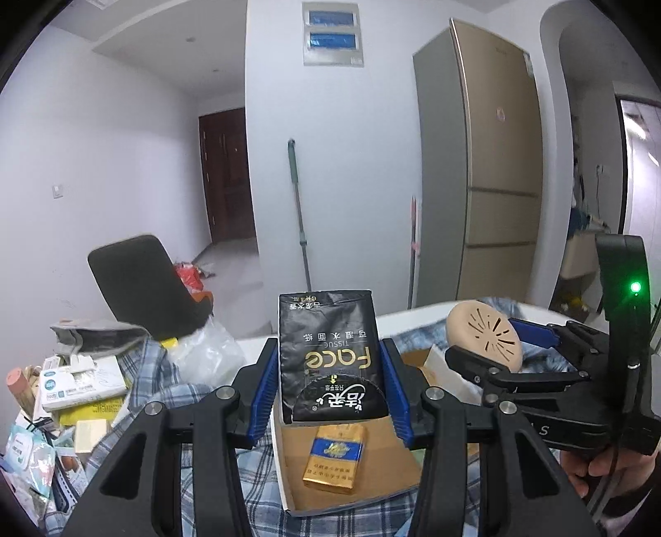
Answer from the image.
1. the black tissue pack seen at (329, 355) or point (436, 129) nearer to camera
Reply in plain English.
The black tissue pack seen at (329, 355) is in front.
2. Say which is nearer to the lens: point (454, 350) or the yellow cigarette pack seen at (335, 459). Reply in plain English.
Point (454, 350), it seems.
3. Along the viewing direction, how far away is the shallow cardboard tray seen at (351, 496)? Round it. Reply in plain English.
About 7 in.
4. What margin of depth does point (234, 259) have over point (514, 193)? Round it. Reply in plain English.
About 92 in further away.
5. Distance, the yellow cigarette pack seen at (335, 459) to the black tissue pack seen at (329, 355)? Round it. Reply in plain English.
Around 8 in, point to point.
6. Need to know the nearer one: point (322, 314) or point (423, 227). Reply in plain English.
Point (322, 314).
